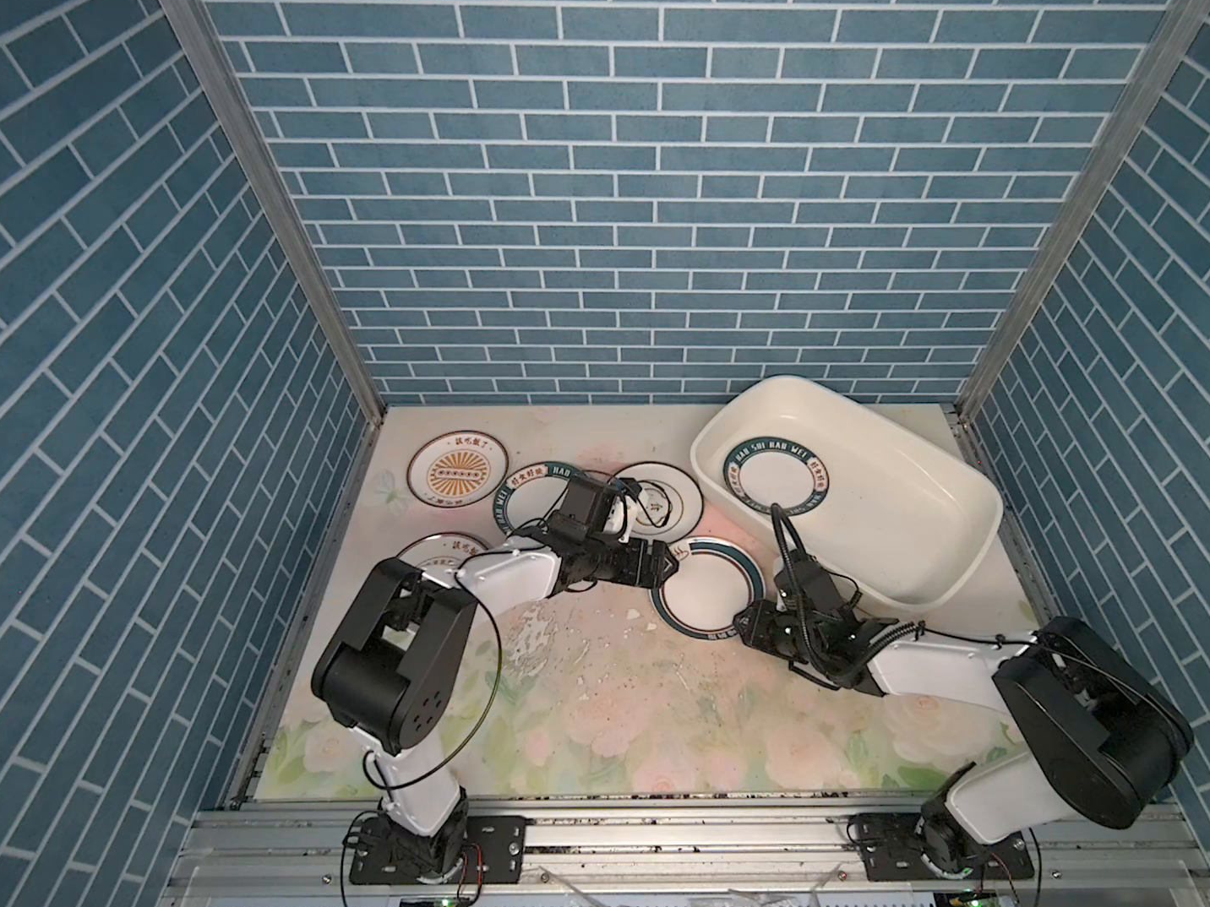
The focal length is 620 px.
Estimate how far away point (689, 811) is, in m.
0.800
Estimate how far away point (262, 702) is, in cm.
91.2
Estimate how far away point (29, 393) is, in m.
0.562
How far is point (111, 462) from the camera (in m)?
0.650
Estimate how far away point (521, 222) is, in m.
0.971
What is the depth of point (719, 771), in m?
0.814
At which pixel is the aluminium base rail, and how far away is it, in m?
(268, 873), 0.747 m
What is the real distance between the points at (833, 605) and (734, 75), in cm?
68.5
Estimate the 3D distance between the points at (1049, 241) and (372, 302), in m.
1.129
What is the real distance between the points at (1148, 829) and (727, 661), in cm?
56.6
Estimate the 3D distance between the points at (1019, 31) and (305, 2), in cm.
88.4
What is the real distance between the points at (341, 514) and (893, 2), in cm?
114.0
